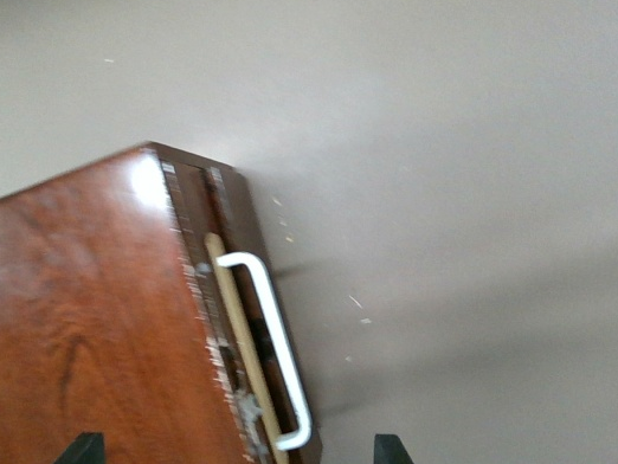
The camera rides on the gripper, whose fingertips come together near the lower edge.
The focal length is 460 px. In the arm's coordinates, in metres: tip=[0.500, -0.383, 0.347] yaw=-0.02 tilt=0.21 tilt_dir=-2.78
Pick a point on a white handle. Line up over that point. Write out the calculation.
White handle: at (293, 440)
Going straight down, the gripper lands at: (320, 274)
Gap right in the picture ≈ -0.009 m
Gap up in the picture ≈ -0.108 m
Picture right, in the arm's axes = (cos(yaw), sin(yaw)) = (cos(-0.02), sin(-0.02)) = (1.000, -0.020)
Picture up, in the arm's axes = (-sin(yaw), cos(yaw)) = (0.020, 1.000)
Move = gap right × picture right + gap up × picture up = -0.009 × (1.000, -0.020) + (-0.108) × (0.020, 1.000) = (-0.011, -0.108) m
Goal = tip + move = (0.500, -0.383) + (-0.011, -0.108) = (0.489, -0.491) m
Distance to move = √((-0.011)² + (-0.108)²) = 0.109 m
Lined up before the move (within 0.02 m)? 0.109 ≥ 0.02, so no
